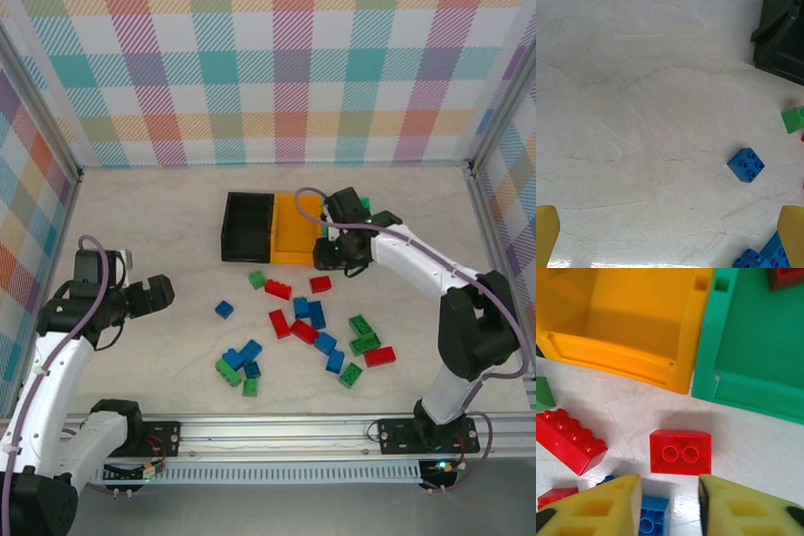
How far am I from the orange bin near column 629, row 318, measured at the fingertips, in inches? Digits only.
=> 5.8
